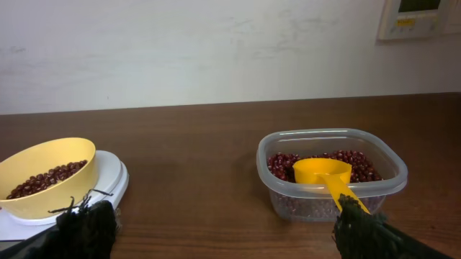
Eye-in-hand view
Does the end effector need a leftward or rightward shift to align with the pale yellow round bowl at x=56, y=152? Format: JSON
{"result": "left"}

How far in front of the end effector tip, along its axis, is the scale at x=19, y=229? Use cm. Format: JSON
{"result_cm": 12.9}

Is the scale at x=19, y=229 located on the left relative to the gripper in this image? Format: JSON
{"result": true}

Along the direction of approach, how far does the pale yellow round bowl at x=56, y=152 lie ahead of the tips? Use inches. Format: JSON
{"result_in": 8.5}

